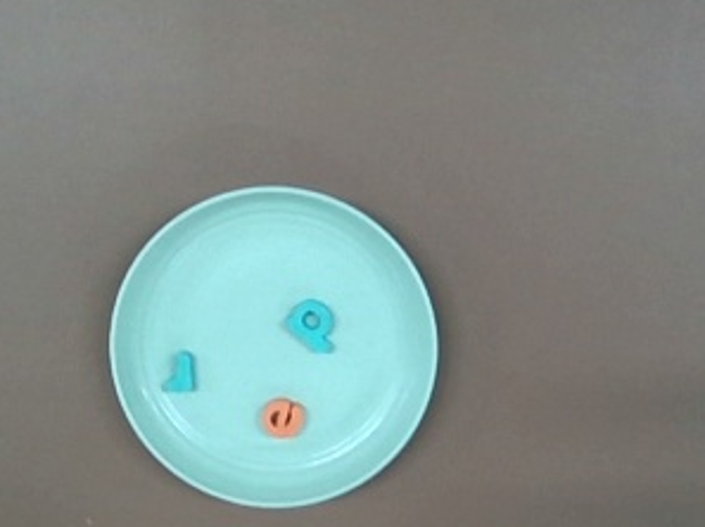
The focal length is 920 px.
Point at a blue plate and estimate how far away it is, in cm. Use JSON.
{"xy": [274, 314], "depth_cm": 57.2}
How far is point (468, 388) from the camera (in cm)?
58.7
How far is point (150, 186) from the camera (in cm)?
56.2
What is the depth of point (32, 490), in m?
0.601
